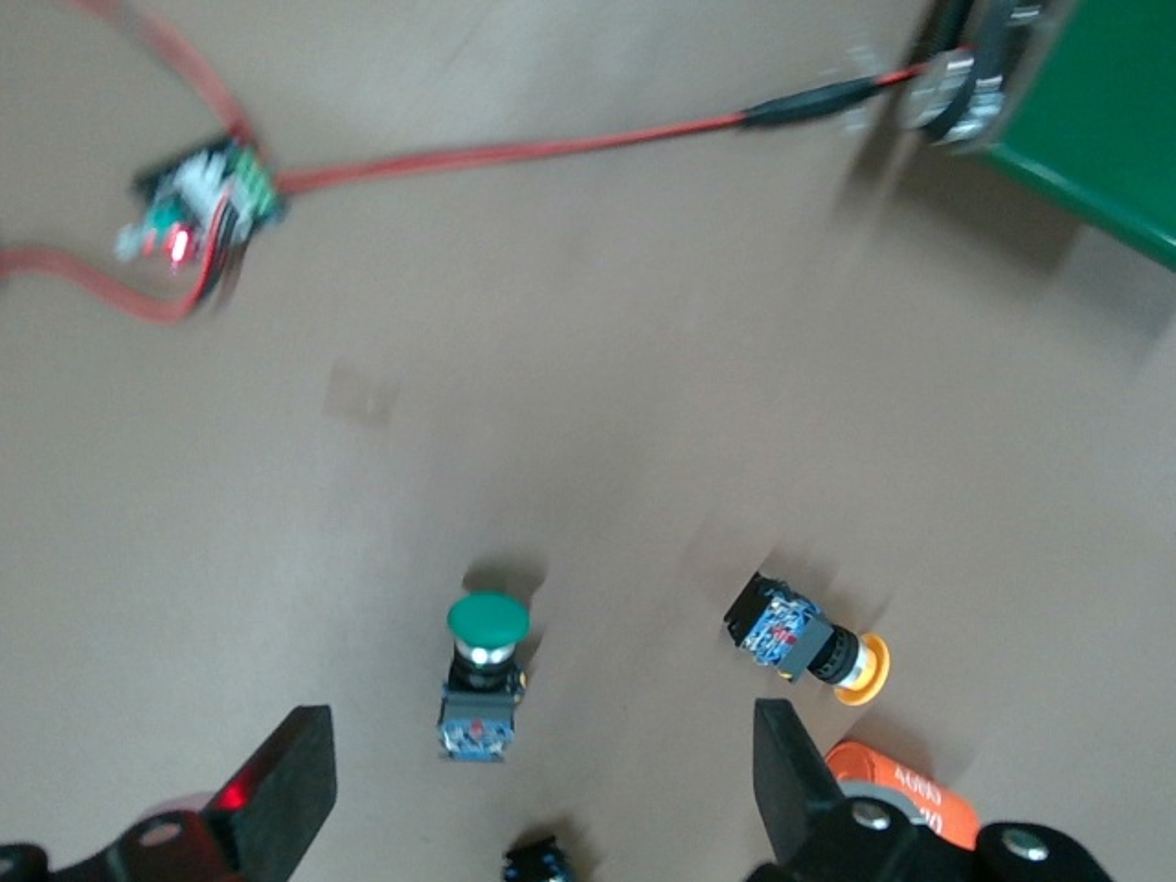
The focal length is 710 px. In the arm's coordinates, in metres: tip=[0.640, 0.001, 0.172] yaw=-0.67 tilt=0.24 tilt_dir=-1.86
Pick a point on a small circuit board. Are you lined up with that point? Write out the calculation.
Small circuit board: pixel (192, 192)
Spot straight below the gripper: (536, 467)
Gap right in the image ≈ -0.129 m
Gap up in the image ≈ 0.124 m
Image right, in the arm's axes = (cos(yaw), sin(yaw)) = (cos(-0.67), sin(-0.67)) = (0.784, -0.621)
Image up, in the arm's axes = (-sin(yaw), cos(yaw)) = (0.621, 0.784)
Move = gap right × image right + gap up × image up = -0.129 × (0.784, -0.621) + 0.124 × (0.621, 0.784) = (-0.024, 0.177) m
New position = tip + move = (0.640, 0.001) + (-0.024, 0.177) = (0.616, 0.178) m
Length of the move = √((-0.024)² + 0.177²) = 0.179 m
Lined up (within 0.02 m)? 0.179 ≥ 0.02, so no
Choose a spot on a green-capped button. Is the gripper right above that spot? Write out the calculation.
Green-capped button: pixel (486, 671)
Spot straight below the gripper: (536, 467)
Gap right in the image ≈ -0.029 m
Gap up in the image ≈ -0.089 m
Image right, in the arm's axes = (cos(yaw), sin(yaw)) = (cos(-0.67), sin(-0.67)) = (0.784, -0.621)
Image up, in the arm's axes = (-sin(yaw), cos(yaw)) = (0.621, 0.784)
Move = gap right × image right + gap up × image up = -0.029 × (0.784, -0.621) + (-0.089) × (0.621, 0.784) = (-0.078, -0.052) m
New position = tip + move = (0.640, 0.001) + (-0.078, -0.052) = (0.562, -0.051) m
Length of the move = √((-0.078)² + (-0.052)²) = 0.094 m
Lined up (within 0.02 m)? 0.094 ≥ 0.02, so no
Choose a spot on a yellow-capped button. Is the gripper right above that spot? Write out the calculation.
Yellow-capped button: pixel (811, 640)
Spot straight below the gripper: (536, 467)
Gap right in the image ≈ 0.129 m
Gap up in the image ≈ -0.088 m
Image right, in the arm's axes = (cos(yaw), sin(yaw)) = (cos(-0.67), sin(-0.67)) = (0.784, -0.621)
Image up, in the arm's axes = (-sin(yaw), cos(yaw)) = (0.621, 0.784)
Move = gap right × image right + gap up × image up = 0.129 × (0.784, -0.621) + (-0.088) × (0.621, 0.784) = (0.046, -0.149) m
New position = tip + move = (0.640, 0.001) + (0.046, -0.149) = (0.686, -0.148) m
Length of the move = √(0.046² + (-0.149)²) = 0.156 m
Lined up (within 0.02 m)? 0.156 ≥ 0.02, so no
